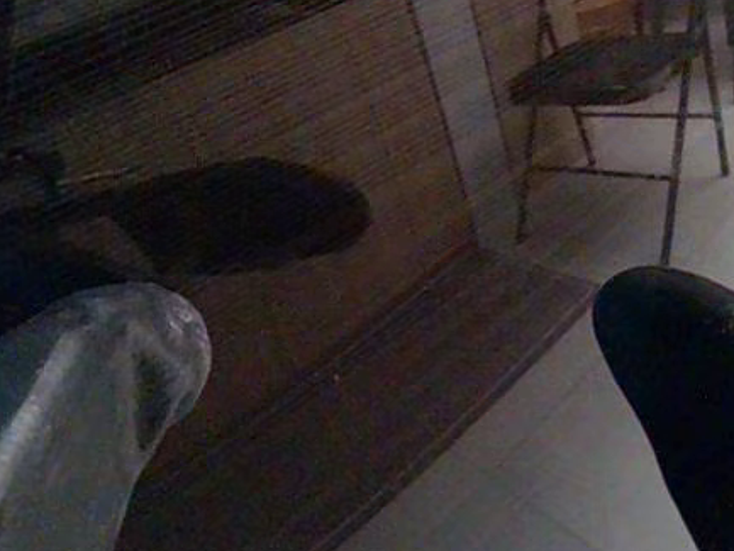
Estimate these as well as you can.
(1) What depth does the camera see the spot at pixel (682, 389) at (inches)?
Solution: 3.1
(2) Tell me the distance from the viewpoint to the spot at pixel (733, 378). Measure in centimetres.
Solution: 7.2
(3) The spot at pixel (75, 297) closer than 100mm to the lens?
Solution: yes
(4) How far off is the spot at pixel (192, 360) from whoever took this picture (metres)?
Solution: 0.096
